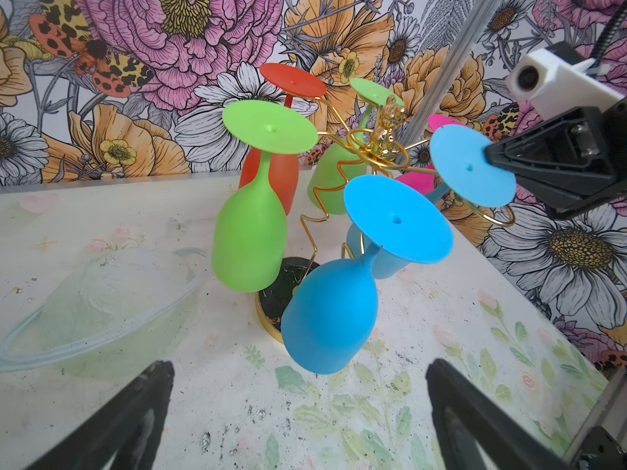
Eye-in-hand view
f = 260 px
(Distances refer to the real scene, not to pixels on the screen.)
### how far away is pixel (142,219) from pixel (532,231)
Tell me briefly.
Approximately 903mm.

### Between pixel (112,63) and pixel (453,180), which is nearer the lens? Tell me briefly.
That's pixel (453,180).

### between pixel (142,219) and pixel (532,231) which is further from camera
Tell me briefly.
Pixel (532,231) is farther.

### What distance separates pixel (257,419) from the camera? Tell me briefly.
Roughly 342mm.

